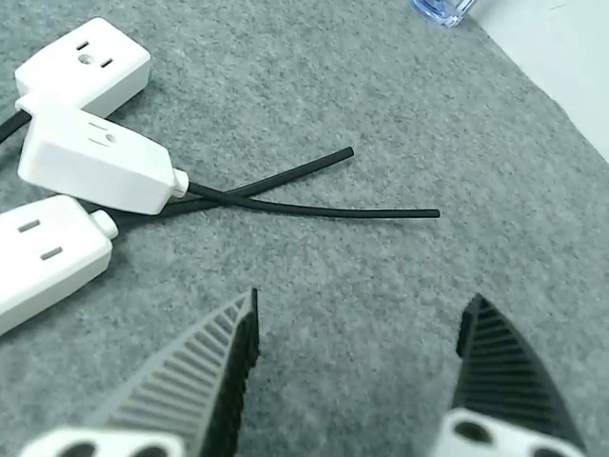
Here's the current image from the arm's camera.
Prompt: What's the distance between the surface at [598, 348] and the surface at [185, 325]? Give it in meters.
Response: 0.207 m

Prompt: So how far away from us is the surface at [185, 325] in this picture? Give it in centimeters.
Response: 14.4 cm

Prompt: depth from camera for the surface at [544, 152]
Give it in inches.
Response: 10.8 in

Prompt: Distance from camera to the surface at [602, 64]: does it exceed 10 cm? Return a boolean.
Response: True

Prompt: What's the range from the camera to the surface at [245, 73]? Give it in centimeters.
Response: 20.0 cm

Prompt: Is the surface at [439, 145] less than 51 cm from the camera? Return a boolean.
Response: True

